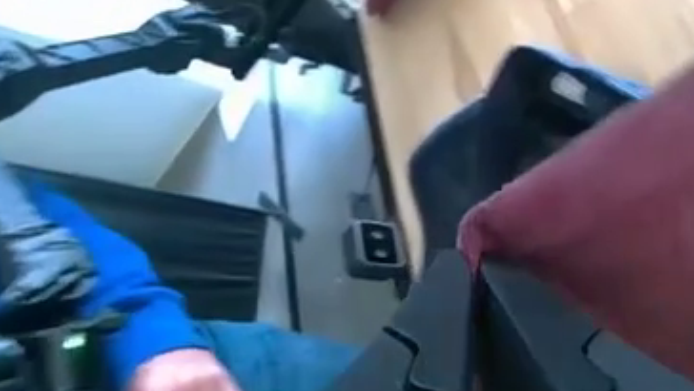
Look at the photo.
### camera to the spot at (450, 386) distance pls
about 0.061 metres

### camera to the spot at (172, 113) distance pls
about 3.401 metres

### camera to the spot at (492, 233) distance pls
about 0.107 metres

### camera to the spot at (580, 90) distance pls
about 0.377 metres

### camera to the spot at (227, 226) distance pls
about 2.538 metres

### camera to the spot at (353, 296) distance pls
about 2.099 metres

